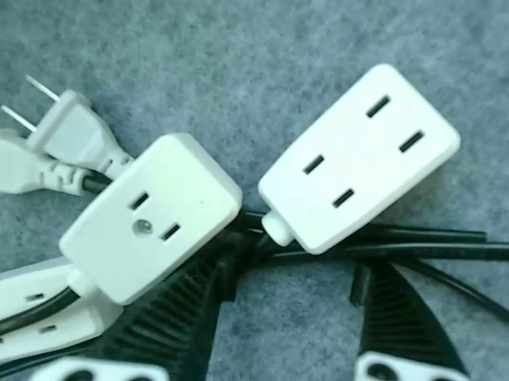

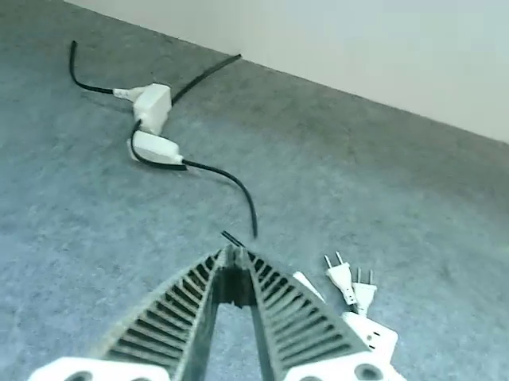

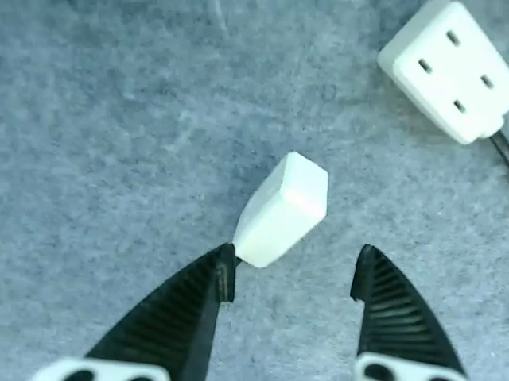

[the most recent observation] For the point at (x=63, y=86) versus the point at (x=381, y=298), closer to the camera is the point at (x=381, y=298).
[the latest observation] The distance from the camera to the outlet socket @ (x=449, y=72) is 12.9 cm.
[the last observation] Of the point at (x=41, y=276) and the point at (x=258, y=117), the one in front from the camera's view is the point at (x=258, y=117).
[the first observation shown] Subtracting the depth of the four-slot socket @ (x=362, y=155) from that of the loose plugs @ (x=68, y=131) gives 4.7 cm.
